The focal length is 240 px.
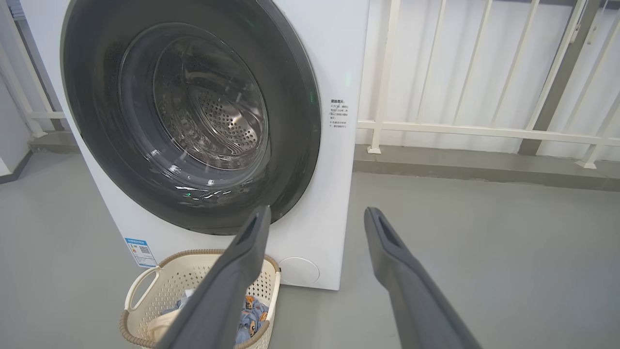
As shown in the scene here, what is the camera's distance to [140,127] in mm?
463

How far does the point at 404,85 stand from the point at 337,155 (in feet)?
2.973

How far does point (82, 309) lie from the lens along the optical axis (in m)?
0.553

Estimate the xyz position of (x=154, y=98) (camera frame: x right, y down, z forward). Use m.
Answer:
(-0.298, -0.145, 0.463)

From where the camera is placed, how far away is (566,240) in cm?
75.7

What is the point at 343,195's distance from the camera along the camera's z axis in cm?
45.2

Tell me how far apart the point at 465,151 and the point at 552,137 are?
1.198 feet

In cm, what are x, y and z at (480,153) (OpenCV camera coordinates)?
(92.4, -9.9, 126.1)

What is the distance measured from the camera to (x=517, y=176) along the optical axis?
110.9cm

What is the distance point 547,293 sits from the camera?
0.585 m

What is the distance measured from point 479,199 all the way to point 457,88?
1.680 ft

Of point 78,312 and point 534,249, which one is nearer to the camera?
point 78,312

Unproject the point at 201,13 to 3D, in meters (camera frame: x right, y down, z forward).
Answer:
(-0.147, -0.219, 0.326)

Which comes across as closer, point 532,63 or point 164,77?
point 164,77

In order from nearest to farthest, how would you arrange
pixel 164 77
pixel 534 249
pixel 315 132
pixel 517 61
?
pixel 315 132, pixel 164 77, pixel 534 249, pixel 517 61

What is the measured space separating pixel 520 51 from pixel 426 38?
0.378m

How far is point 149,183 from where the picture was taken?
477mm

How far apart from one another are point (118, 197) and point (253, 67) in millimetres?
456

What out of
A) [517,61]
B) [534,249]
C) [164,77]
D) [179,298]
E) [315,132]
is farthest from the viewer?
[517,61]

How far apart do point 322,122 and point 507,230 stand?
844 mm

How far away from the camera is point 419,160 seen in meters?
1.193

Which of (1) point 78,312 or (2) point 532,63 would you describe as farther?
(2) point 532,63

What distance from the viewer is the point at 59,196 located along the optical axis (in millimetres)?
996
